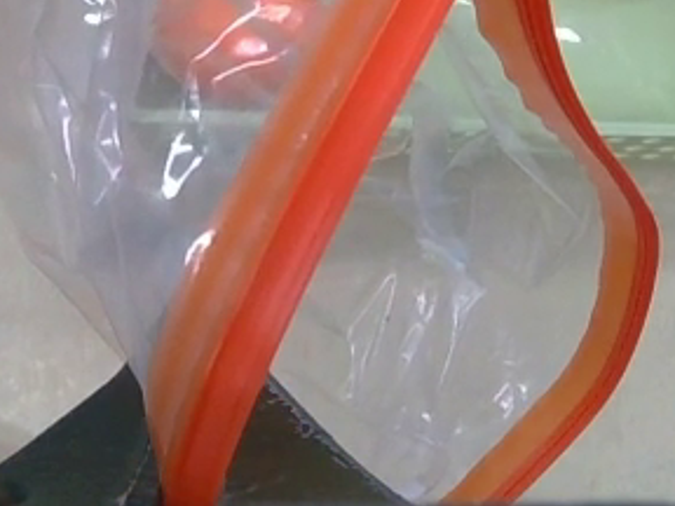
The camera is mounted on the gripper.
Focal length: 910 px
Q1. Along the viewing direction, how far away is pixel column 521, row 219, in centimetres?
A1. 41.6 centimetres

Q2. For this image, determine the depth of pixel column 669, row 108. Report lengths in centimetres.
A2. 43.4 centimetres

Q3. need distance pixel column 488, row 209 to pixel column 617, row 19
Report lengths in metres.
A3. 0.114 metres

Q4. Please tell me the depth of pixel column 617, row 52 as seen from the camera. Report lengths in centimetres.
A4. 43.3 centimetres

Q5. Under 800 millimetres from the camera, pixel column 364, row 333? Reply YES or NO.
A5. YES

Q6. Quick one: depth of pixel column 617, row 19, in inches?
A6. 17.1 inches

